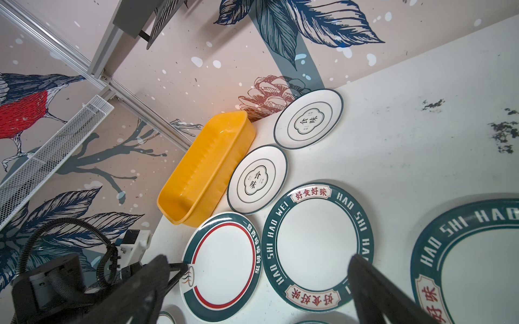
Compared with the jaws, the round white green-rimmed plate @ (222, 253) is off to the left.
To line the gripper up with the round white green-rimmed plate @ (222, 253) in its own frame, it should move 7.5 centimeters to the left and 26.0 centimeters down.
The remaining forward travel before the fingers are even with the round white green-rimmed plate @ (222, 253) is 20.4 centimeters.
